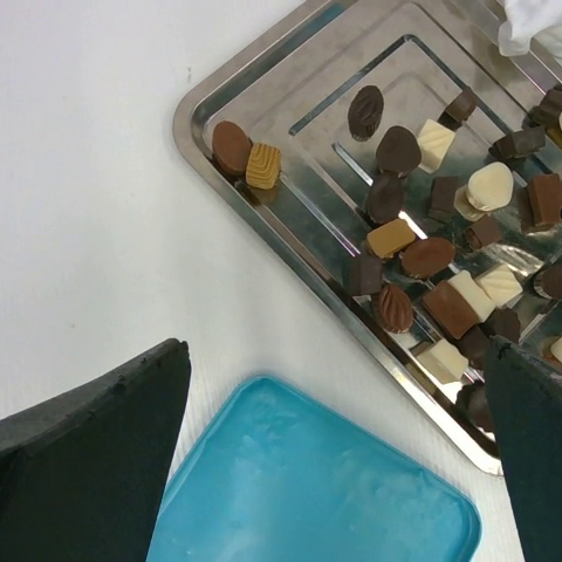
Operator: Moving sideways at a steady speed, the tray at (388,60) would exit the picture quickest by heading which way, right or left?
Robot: right
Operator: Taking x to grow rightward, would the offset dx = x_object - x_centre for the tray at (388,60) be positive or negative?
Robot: positive
